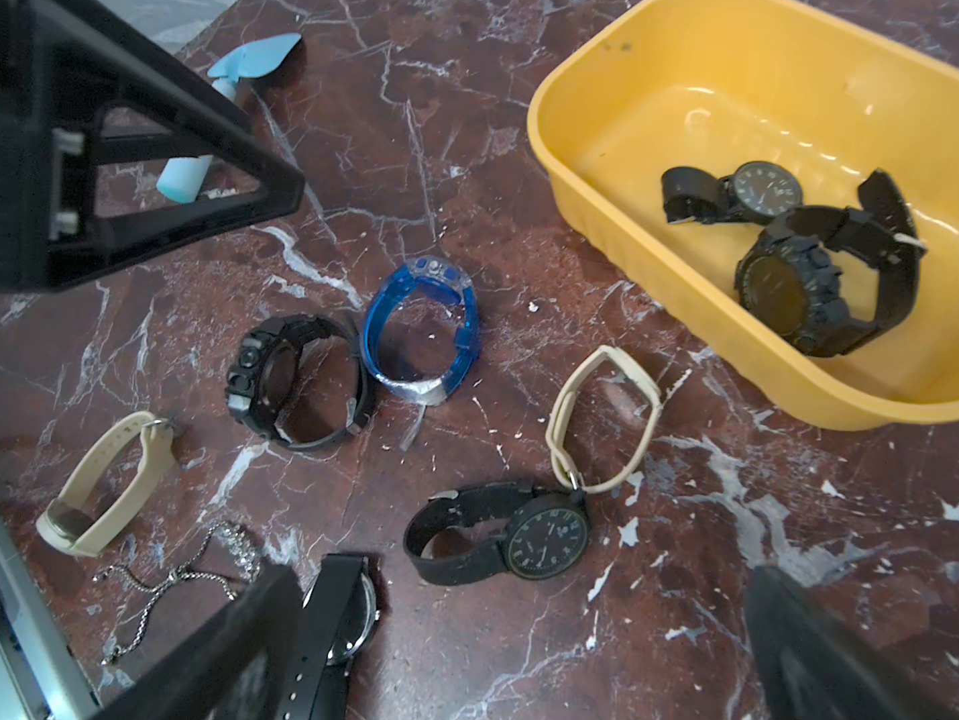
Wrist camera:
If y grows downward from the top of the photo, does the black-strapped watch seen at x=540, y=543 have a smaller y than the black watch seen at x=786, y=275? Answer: no
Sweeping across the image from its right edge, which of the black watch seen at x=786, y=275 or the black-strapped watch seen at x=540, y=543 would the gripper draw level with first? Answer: the black watch
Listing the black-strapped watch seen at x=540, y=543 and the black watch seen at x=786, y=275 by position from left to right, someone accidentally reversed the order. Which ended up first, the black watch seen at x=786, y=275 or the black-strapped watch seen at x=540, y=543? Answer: the black watch
